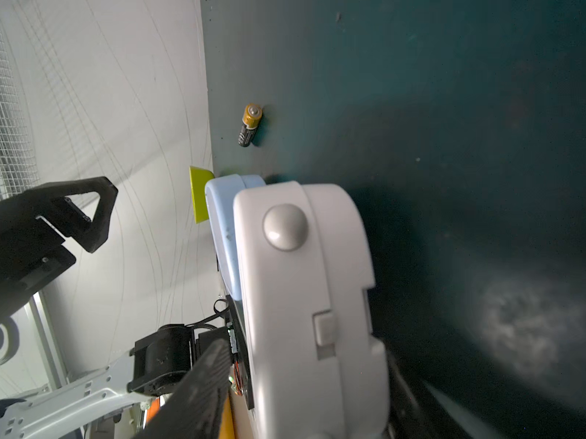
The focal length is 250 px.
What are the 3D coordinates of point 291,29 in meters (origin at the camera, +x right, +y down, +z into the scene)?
(-0.001, -0.104, 0.142)

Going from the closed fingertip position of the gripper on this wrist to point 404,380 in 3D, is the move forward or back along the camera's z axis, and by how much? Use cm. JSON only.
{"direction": "back", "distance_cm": 2.4}

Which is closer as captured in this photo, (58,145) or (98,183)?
(98,183)

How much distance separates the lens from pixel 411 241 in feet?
0.265

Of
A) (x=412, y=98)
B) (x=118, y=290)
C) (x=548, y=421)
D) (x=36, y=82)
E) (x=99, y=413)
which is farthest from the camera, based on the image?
(x=118, y=290)

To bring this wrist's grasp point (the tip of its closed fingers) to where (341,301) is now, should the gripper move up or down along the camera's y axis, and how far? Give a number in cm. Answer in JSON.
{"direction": "up", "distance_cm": 2.7}

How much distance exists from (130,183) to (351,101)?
0.579 meters

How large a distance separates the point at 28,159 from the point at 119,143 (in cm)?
15.6

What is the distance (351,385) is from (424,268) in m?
0.039

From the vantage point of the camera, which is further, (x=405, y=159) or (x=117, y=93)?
(x=117, y=93)

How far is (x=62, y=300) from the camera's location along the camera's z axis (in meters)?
0.565

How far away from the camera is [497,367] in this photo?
0.200ft

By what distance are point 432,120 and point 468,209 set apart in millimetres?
25

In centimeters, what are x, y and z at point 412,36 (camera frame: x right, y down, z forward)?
(3.6, -5.1, 7.2)

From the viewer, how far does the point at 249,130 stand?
217mm

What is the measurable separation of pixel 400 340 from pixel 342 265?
1.60 inches

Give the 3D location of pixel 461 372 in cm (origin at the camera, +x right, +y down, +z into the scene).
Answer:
(4.7, 4.0, 7.0)

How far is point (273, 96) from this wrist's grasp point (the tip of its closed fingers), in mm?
157

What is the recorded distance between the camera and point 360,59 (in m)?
0.093

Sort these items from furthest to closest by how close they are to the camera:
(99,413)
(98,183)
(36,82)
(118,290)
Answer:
(118,290)
(36,82)
(99,413)
(98,183)

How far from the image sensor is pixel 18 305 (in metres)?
0.203

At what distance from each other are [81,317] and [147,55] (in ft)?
1.876

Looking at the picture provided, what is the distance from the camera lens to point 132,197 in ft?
1.790

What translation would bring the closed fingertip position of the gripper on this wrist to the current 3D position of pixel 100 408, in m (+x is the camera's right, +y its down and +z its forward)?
(-0.269, 0.196, 0.252)

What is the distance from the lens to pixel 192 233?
2.020 feet

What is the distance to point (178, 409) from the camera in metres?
0.071
